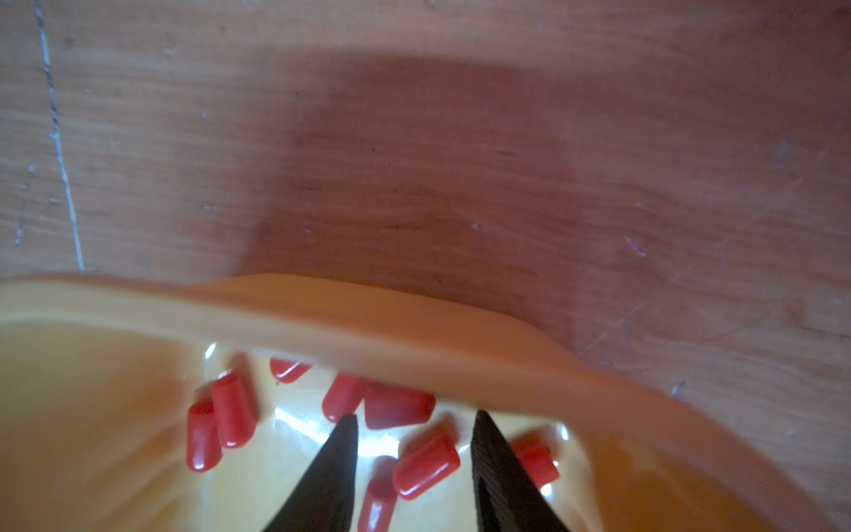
**Question:** How far away is the red cap at (202,435) from the hand's fingertips (centimeters)?
**Answer:** around 8.2 centimeters

